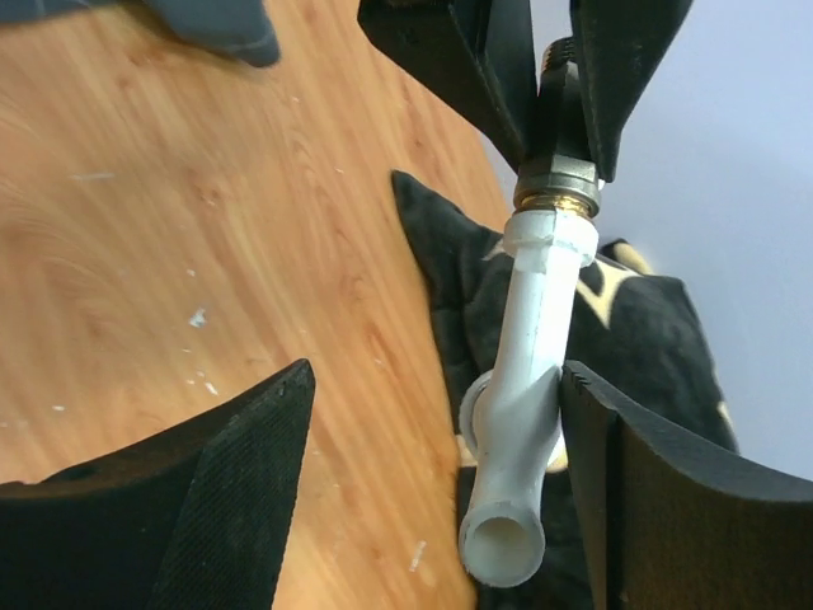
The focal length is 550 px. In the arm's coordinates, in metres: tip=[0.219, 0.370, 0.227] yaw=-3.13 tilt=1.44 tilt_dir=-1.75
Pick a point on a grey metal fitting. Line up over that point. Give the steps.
Grey metal fitting: at (557, 179)
Going straight down, the gripper lands at: (80, 457)
Error right in the picture ≈ 0.002 m
Error up in the picture ≈ 0.050 m
Picture right, in the arm's axes = (cos(yaw), sin(yaw)) = (cos(-3.13), sin(-3.13)) = (-1.000, -0.012)
Picture up, in the arm's axes = (-sin(yaw), cos(yaw)) = (0.012, -1.000)
Move = error right × picture right + error up × picture up = 0.002 × (-1.000, -0.012) + 0.050 × (0.012, -1.000) = (-0.001, -0.050) m
New position = tip + move = (0.219, 0.370) + (-0.001, -0.050) = (0.218, 0.320) m
Distance to move = √((-0.001)² + (-0.050)²) = 0.050 m
Lined up to begin with (within 0.02 m)? 0.050 ≥ 0.02, so no
